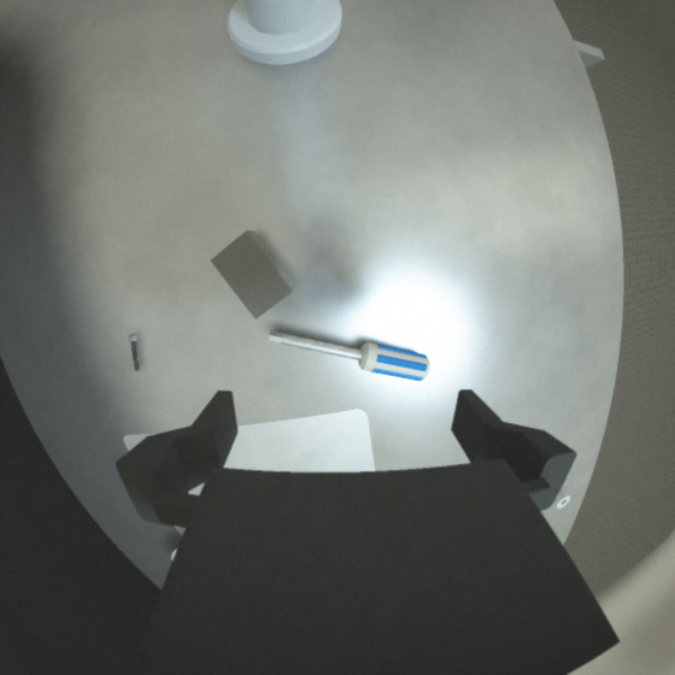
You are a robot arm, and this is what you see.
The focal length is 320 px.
1. In the wrist camera image, what side-to-side and up-down translation aligns the tool tip with the gear? Answer in inches.
12.5 inches right / 9.4 inches down.
2. Please estimate the fingertips' distance from the bolt. Answer in inches.
8.1 inches.
3. Determine if the screwdriver is positioned left of the end effector.
No.
4. sideways move needed to align with the block? Answer in inches.
2.3 inches left.
5. Which direction and how far sideways to align the fingertips with the spot at pixel (x=559, y=151)? Answer in inches.
8.0 inches right.
6. From the jaws, how far left or right is the spot at pixel (x=209, y=80)? Answer in inches.
4.0 inches left.
7. In the approach direction, what's the distance between the fingertips and the block? Answer in inches.
3.4 inches.
8. Tell me the end-effector-frame translation to the spot at pixel (x=43, y=440). Answer in inches.
15.3 inches left / 5.3 inches down / 4.1 inches forward.
